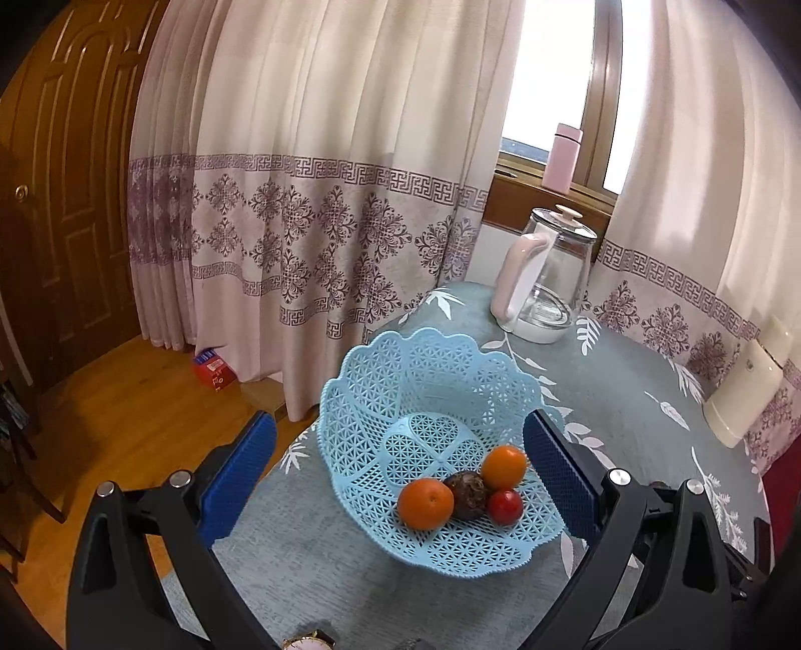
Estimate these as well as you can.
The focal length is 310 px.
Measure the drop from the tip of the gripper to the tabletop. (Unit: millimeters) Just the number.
124
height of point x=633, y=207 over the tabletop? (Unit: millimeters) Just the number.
258
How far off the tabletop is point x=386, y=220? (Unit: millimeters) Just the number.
57
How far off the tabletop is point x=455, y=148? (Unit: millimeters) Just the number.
246
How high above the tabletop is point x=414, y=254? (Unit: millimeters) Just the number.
0
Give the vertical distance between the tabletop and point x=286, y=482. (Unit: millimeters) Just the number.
0
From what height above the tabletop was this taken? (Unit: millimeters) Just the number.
224
